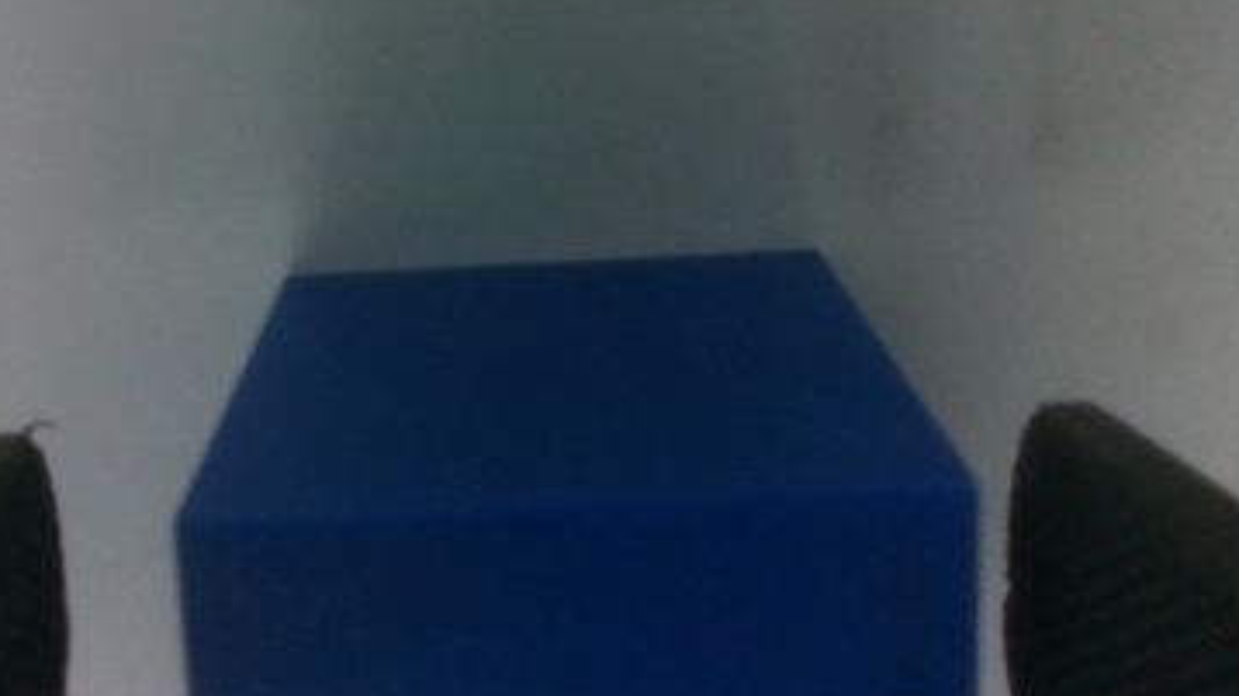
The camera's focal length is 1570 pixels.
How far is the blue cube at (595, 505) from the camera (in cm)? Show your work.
Real size: about 5.4 cm
Edges: (181, 505), (974, 505)
Size in the image = 974 - 181 = 793 px
Depth = focal length * real size / size in the image = 1570 * 5.4 / 793 = 10.7 cm
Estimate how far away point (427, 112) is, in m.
0.146
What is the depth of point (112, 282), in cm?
14.8
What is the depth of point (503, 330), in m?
0.138
